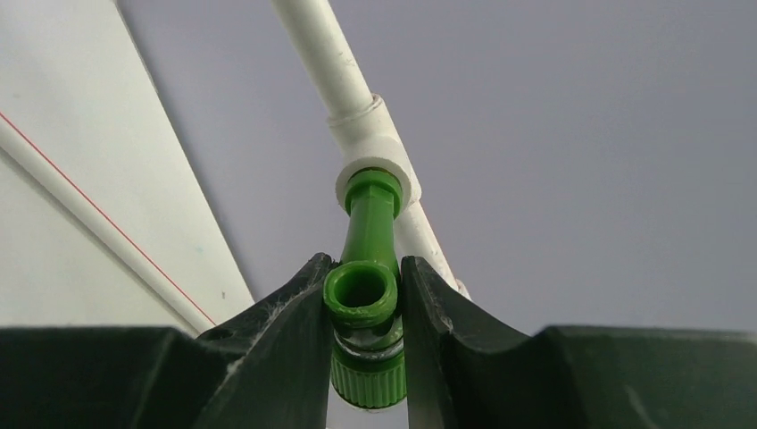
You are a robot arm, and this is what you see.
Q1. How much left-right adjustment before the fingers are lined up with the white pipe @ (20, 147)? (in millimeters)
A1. Just about 361 mm to the left.

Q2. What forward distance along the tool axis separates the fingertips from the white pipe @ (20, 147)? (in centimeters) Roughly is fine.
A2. Something like 22 cm.

